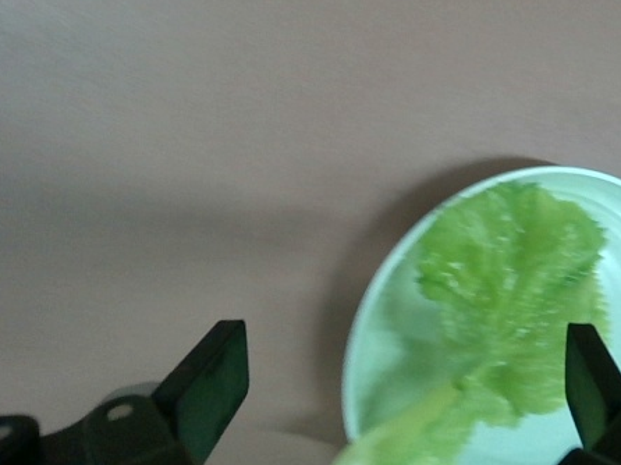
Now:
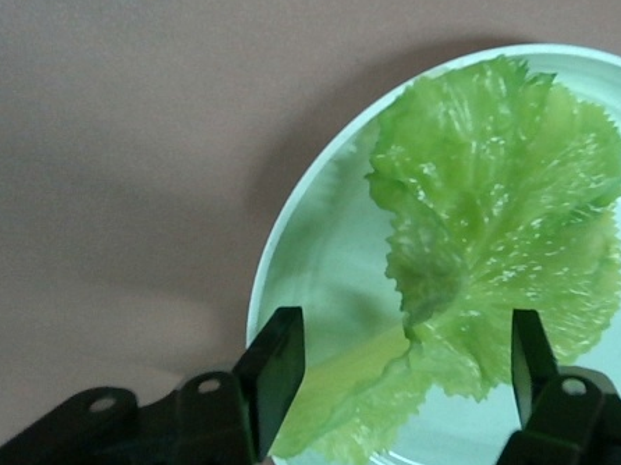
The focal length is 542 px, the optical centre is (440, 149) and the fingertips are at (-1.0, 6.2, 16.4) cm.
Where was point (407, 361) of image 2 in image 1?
[457, 405]
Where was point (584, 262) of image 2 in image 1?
[578, 314]
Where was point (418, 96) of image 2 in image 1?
[444, 218]
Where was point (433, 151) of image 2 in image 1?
[459, 253]
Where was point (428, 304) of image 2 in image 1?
[467, 362]
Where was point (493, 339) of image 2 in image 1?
[517, 380]
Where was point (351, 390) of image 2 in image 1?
[421, 431]
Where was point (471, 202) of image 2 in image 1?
[489, 283]
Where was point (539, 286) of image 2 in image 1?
[547, 337]
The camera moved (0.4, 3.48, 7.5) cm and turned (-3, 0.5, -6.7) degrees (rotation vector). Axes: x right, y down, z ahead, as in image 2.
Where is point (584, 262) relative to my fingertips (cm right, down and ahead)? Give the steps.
Same point in image 1: (578, 314)
Lens distortion: small
Corrected for the turn = (578, 314) rotated by (3, -0.5, 6.7) degrees = (553, 298)
Parallax in y = 298 - 262 = 36 px
Pixels from centre = 298 - 149 = 149 px
Depth = (focal length * move down - pixels from centre * move ahead) / parallax = (542 * 3.48 - 149 * 7.5) / 36 = (1886.16 - 1117.5) / 36 = 768.66 / 36 = 21.4 cm
Right of the camera = (x - centre x) * depth / focal length = (584 - 440) * 21.4 / 542 = 5.7 cm
Down from the camera = (y - centre y) * depth / focal length = (262 - 149) * 21.4 / 542 = 4.5 cm
Offset = (right, down, depth) - fingertips = (5.7, 4.5, 21.4) - (-1.0, 6.2, 16.4) = (6.7, -1.7, 5.0) cm
Between the fingers? no
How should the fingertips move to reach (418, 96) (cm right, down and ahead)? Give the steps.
Same point in image 1: (444, 218)
Lens distortion: small
Corrected for the turn = (444, 218) rotated by (3, -0.5, 6.7) degrees = (433, 189)
Parallax in y = 189 - 96 = 93 px
Pixels from centre = 189 - 149 = 40 px
Depth = (focal length * move down - pixels from centre * move ahead) / parallax = (542 * 3.48 - 40 * 7.5) / 93 = (1886.16 - 300) / 93 = 1586.16 / 93 = 17.1 cm
Right of the camera = (x - centre x) * depth / focal length = (418 - 440) * 17.1 / 542 = -0.7 cm
Down from the camera = (y - centre y) * depth / focal length = (96 - 149) * 17.1 / 542 = -1.7 cm
Offset = (right, down, depth) - fingertips = (-0.7, -1.7, 17.1) - (-1.0, 6.2, 16.4) = (0.3, -7.9, 0.7) cm
Between the fingers? no
